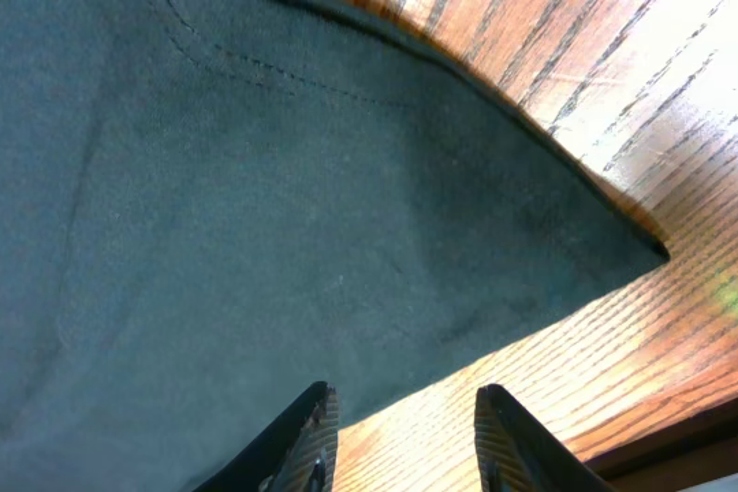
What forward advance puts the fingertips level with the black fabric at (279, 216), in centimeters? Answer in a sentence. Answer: Moving straight along its axis, the tool tip reaches the level of the black fabric at (279, 216) after 7.1cm.
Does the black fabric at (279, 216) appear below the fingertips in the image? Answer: No.
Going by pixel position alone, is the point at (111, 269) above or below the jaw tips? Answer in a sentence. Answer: In the shot, the point at (111, 269) is above the jaw tips.
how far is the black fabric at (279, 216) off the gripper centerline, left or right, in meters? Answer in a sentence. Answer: The off-center distance of the black fabric at (279, 216) from the gripper centerline is 0.044m to the left.
